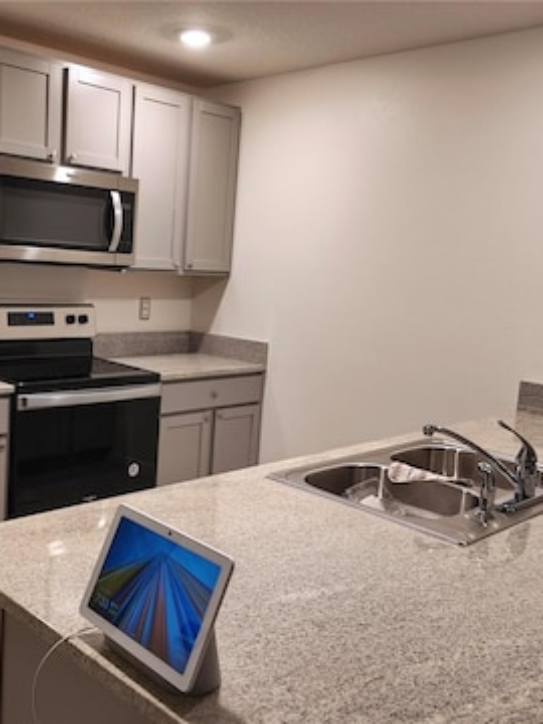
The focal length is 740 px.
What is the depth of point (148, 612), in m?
0.95
